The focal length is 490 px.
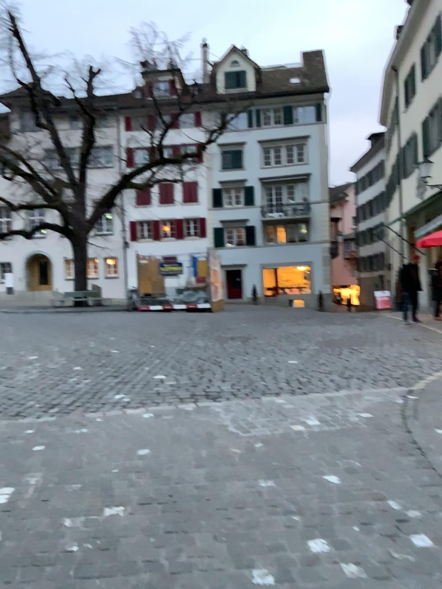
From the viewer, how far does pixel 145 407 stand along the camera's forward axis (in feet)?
15.7

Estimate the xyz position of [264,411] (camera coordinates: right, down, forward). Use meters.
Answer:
(0.42, 1.15, 4.58)

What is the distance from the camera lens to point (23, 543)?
95.6 inches

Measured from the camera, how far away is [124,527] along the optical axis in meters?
2.57

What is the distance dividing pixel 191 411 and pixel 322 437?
1307 millimetres

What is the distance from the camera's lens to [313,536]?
247 centimetres

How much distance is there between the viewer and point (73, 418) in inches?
176

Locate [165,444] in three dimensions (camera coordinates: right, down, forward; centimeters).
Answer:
(-42, 120, 380)

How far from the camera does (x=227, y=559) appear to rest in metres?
2.26

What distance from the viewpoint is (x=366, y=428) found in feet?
13.3

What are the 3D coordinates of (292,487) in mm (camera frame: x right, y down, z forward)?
(443, 1223, 3012)

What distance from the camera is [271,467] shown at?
10.9ft

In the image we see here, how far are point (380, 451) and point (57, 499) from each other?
223cm

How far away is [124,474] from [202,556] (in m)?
1.12

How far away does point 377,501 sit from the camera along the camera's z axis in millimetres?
2822
